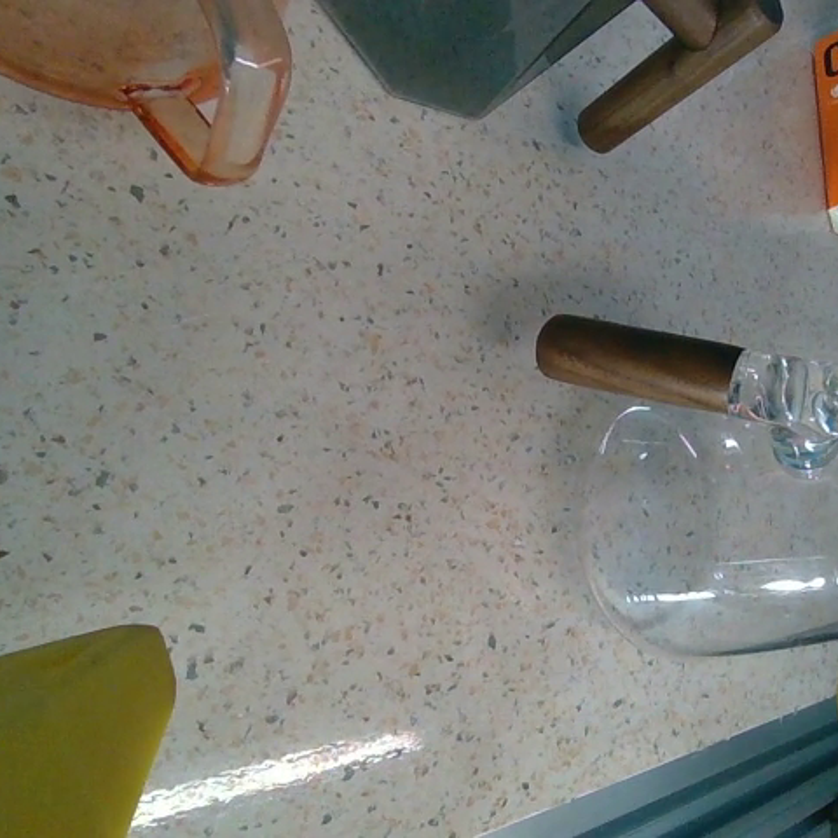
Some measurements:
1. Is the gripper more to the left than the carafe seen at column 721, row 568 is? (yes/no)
Yes.
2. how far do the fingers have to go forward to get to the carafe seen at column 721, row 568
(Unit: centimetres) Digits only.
19.5
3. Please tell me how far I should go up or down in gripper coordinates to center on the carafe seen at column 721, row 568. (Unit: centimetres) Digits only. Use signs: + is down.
14.2
